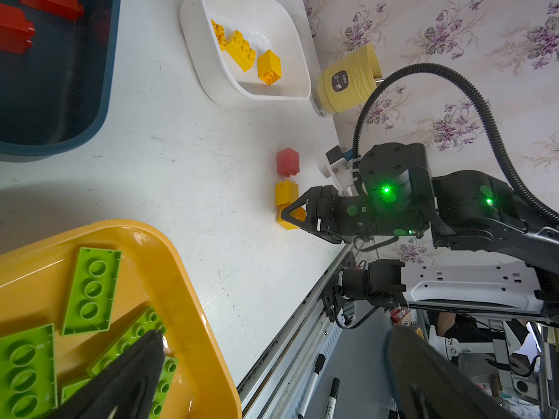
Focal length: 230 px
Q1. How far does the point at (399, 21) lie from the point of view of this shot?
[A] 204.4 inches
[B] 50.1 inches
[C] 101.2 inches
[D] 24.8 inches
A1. D

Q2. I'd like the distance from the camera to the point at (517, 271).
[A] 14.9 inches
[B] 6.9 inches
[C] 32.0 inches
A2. A

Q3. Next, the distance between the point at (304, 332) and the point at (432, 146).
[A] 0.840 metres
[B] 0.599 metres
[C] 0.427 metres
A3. B

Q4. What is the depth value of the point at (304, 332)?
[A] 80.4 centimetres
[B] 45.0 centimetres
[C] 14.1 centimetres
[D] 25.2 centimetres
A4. B

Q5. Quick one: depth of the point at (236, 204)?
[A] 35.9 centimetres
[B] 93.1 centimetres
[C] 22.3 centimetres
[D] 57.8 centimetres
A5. A

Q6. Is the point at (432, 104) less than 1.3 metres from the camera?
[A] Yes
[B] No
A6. A

